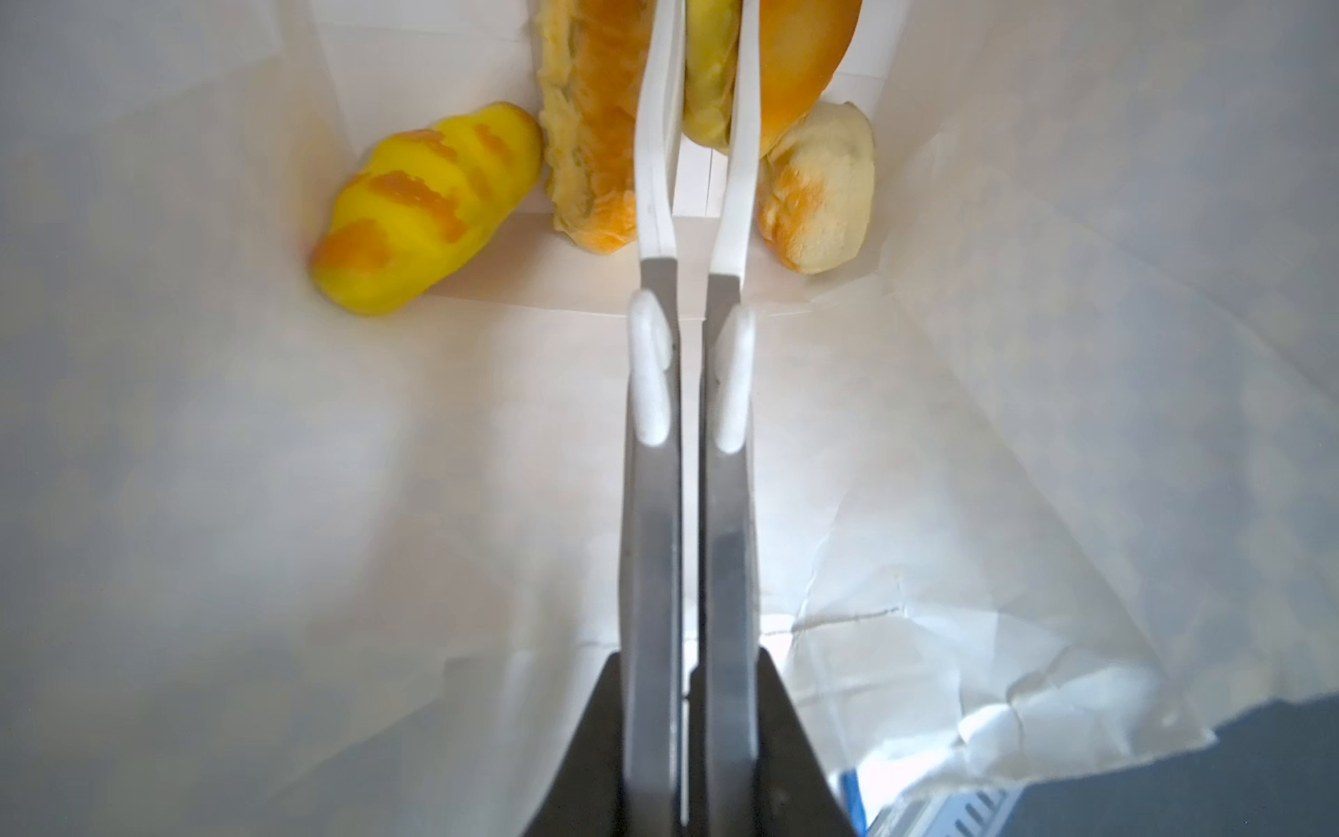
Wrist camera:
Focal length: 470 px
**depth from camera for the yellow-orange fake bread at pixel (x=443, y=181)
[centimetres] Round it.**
20

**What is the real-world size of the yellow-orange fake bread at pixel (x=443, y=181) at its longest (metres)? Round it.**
0.12

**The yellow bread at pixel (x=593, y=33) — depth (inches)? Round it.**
7

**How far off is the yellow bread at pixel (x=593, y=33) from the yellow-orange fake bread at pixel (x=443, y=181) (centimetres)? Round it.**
8

